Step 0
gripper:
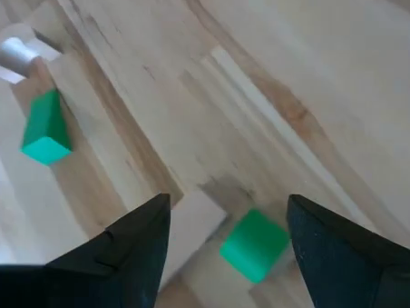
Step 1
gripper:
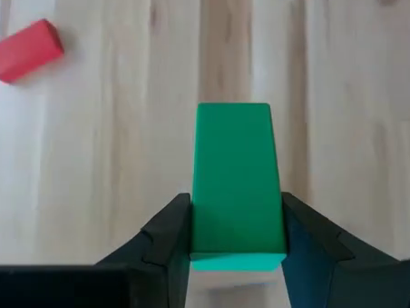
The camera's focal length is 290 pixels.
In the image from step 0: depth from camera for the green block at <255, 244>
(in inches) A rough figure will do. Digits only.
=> 7
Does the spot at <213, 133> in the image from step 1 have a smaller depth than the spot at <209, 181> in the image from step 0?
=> yes
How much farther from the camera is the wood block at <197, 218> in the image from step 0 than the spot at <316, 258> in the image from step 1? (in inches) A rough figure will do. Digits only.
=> 5
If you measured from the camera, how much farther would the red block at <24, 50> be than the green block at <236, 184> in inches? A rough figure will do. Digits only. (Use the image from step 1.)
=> 6
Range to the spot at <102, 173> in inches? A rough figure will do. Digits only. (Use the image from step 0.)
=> 9
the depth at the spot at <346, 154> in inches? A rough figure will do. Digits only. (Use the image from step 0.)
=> 7
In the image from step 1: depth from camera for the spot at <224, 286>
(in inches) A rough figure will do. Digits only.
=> 9
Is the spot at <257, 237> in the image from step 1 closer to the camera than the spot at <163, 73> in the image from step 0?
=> yes
